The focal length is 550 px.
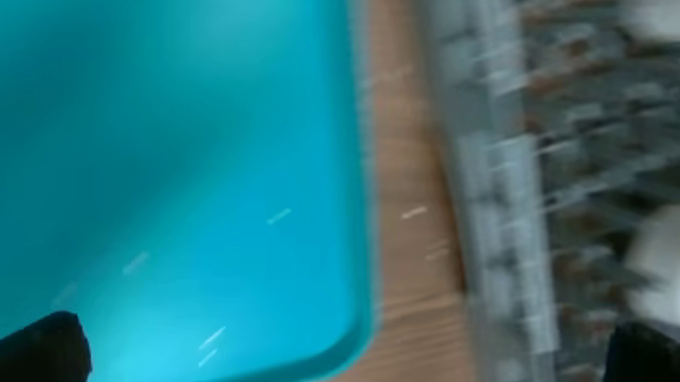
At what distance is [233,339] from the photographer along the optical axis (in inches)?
16.39

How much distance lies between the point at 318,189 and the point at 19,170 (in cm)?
19.5

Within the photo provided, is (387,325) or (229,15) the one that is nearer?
(229,15)

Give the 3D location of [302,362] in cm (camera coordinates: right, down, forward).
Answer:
(-2.9, 13.3, 43.8)

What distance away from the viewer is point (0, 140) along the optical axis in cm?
33.2

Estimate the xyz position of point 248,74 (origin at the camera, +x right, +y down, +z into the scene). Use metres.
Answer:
(-0.062, -0.079, 0.366)

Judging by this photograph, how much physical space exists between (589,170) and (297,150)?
26.3cm

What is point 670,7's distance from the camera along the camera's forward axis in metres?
0.376

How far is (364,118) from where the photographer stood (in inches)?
15.80

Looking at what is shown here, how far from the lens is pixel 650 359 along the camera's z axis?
8.4cm

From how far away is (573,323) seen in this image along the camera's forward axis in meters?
0.515

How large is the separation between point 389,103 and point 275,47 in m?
0.096

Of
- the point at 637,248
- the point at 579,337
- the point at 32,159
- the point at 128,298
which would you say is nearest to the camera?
the point at 32,159

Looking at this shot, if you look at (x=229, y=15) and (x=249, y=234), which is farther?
(x=249, y=234)

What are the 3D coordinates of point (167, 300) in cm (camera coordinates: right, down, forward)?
(-12.1, 7.6, 39.2)

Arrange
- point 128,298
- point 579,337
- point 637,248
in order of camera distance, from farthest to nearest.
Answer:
point 579,337, point 637,248, point 128,298

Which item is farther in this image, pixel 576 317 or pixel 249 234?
pixel 576 317

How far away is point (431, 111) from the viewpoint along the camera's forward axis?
1.370ft

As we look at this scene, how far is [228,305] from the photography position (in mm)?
407

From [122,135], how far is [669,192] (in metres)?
0.473

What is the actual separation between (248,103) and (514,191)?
7.31 inches

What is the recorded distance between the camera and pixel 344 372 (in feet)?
1.514

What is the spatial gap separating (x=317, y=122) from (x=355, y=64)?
4.9 cm
